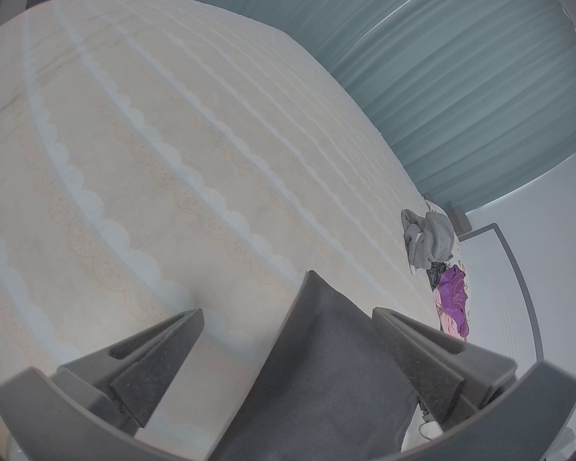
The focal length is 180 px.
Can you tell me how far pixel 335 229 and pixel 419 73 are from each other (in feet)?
4.949

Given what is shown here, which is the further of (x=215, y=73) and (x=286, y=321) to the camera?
(x=215, y=73)

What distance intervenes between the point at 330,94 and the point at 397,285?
678 millimetres

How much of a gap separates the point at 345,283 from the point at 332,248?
0.047m

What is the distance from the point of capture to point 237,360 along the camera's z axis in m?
0.115

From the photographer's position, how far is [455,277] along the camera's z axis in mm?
471

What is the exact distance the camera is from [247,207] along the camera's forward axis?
171mm

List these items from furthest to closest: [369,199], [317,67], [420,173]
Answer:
[420,173], [317,67], [369,199]

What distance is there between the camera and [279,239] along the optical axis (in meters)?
0.182

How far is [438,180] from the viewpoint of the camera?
1.271 metres

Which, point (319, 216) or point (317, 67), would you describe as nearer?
point (319, 216)

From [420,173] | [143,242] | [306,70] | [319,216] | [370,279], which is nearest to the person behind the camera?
[143,242]

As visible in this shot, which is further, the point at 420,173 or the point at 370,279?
the point at 420,173

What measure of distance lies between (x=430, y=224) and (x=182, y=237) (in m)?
0.571

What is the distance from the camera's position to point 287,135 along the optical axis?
10.37 inches

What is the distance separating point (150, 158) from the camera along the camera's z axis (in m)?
0.125

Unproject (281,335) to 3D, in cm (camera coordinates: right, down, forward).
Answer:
(-0.5, 8.9, 14.4)

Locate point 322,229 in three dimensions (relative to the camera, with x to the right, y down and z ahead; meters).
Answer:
(0.044, -0.001, 0.230)

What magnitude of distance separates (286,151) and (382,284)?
0.258 m

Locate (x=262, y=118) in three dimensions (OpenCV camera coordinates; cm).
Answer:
(-3.7, -16.4, 24.1)

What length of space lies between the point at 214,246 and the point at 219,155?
0.312 feet

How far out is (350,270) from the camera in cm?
23.6

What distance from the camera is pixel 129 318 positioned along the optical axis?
0.276 feet
